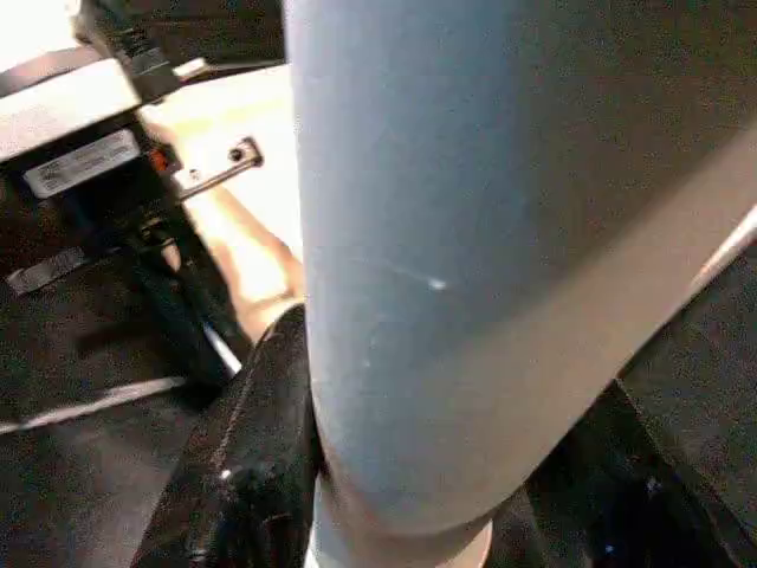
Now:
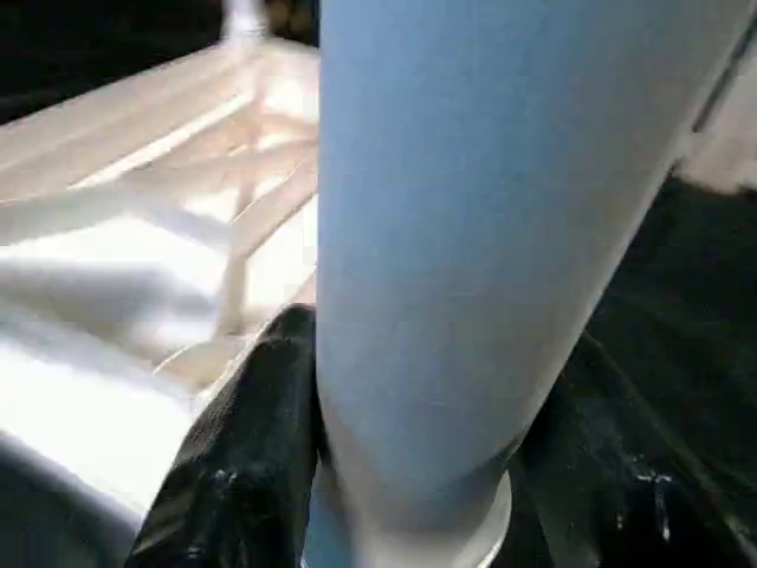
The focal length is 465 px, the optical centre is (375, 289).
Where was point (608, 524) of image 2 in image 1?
on the gripper
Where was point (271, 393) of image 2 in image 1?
on the gripper
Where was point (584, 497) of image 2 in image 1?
on the gripper
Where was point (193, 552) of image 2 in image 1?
on the gripper
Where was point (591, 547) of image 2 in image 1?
on the gripper
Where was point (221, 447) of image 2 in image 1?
on the gripper
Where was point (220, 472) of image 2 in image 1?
on the gripper
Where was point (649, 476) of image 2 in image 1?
on the gripper
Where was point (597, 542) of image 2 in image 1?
on the gripper
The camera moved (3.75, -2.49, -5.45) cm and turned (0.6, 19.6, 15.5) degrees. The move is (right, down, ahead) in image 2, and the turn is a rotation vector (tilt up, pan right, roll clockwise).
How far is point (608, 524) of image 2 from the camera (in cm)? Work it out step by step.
In image 1: it moves with the camera, so can't triangulate
Estimated depth ≈ 5.9 cm
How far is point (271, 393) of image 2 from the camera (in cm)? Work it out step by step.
In image 1: it moves with the camera, so can't triangulate
Estimated depth ≈ 6.5 cm
